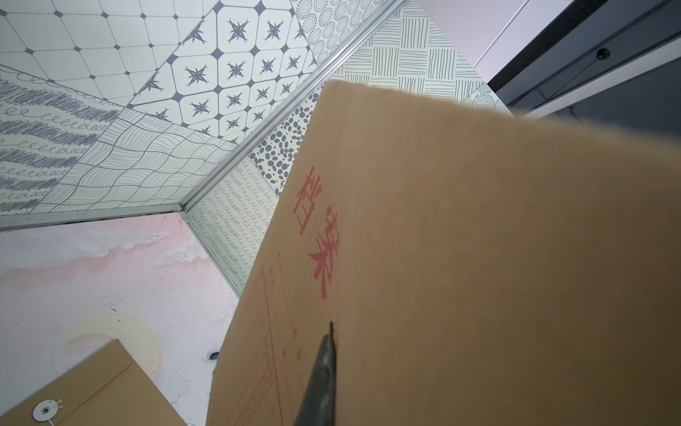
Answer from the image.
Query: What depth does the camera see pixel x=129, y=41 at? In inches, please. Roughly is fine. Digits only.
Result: 14
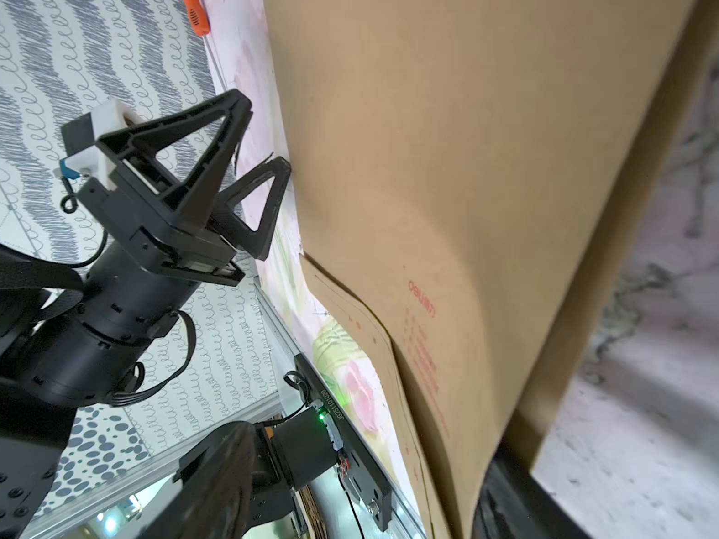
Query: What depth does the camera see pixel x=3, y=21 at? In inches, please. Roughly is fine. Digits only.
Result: 12
